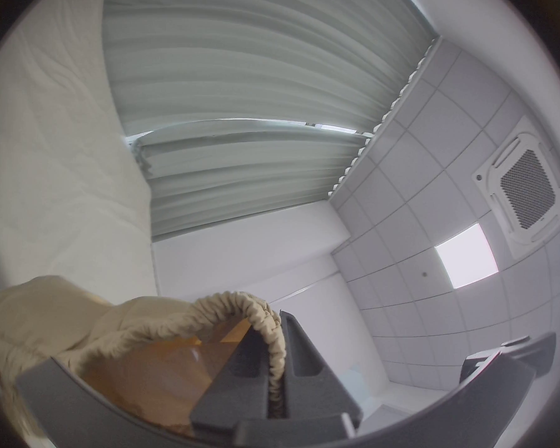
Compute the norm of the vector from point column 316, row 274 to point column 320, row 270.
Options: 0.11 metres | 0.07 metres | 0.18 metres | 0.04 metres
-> 0.11 metres
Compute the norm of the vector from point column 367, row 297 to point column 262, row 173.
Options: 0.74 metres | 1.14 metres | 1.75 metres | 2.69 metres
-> 2.69 metres
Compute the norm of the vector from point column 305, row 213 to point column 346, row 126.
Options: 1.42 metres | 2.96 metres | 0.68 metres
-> 1.42 metres
